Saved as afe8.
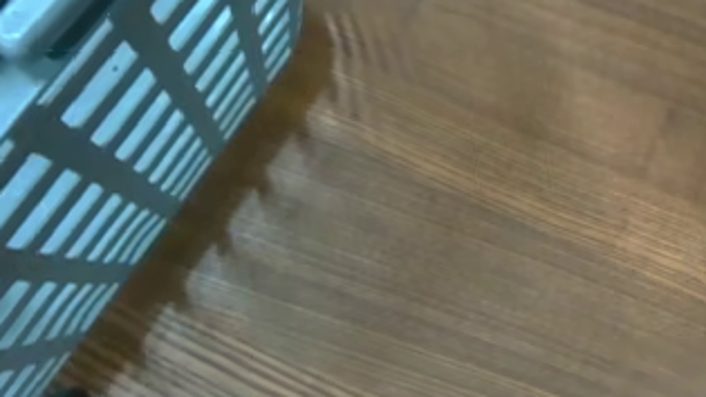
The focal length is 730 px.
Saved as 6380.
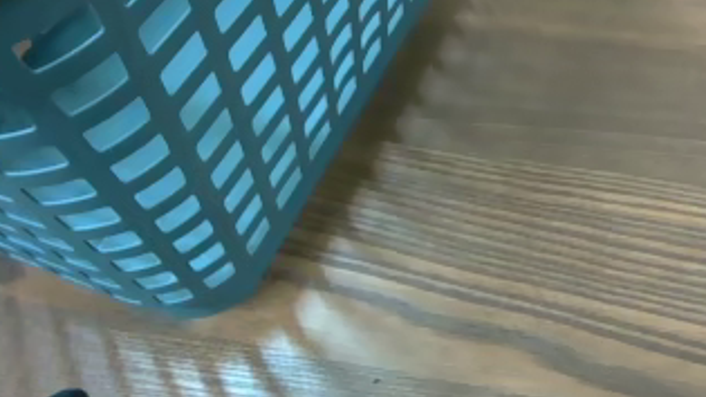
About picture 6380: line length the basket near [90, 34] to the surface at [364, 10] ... 0.206 m
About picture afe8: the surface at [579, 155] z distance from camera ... 0.415 m
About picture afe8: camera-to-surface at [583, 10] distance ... 0.432 m
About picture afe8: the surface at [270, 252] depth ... 0.410 m
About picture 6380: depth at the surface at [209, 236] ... 0.361 m
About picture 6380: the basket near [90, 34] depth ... 0.251 m
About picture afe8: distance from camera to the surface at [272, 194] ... 0.416 m
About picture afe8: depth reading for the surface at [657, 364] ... 0.391 m
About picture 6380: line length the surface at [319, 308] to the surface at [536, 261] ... 0.130 m
